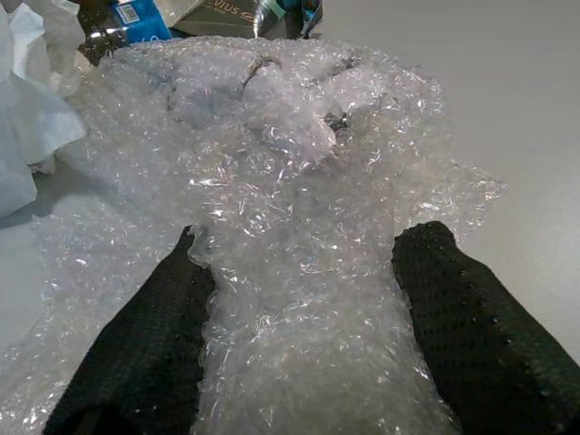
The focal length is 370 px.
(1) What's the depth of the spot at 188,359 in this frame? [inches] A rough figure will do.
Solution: About 3 inches.
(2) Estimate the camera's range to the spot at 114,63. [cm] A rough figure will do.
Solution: It's 15 centimetres away.
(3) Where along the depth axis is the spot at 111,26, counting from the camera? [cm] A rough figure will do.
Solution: Roughly 19 centimetres.
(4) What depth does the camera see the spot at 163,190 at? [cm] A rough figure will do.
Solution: About 11 centimetres.
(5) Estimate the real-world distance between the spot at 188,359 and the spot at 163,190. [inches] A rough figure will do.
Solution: approx 2 inches
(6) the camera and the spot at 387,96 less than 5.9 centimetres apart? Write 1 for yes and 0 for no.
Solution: 0
